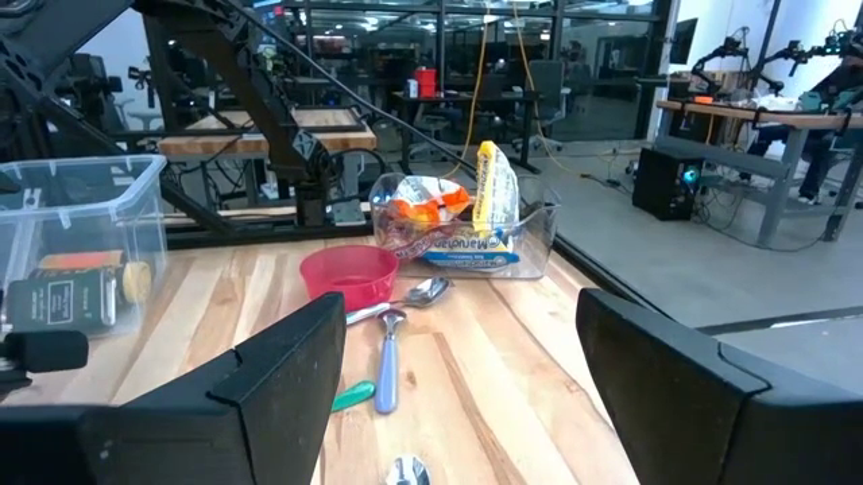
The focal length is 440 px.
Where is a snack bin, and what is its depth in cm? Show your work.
Position in the image: (492, 251)
Edges: (373, 224), (555, 228)
Size in the image = sqrt((555 - 373)^2 + (228 - 224)^2) = 182 px
Real size ≈ 25.2 cm
Depth = focal length * real size / size in the image = 440 * 25.2 / 182 = 60.9 cm
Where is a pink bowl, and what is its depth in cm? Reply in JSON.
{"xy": [352, 270], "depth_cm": 58.8}
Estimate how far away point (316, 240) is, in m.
0.718
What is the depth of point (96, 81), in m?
1.562
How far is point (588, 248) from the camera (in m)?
2.776
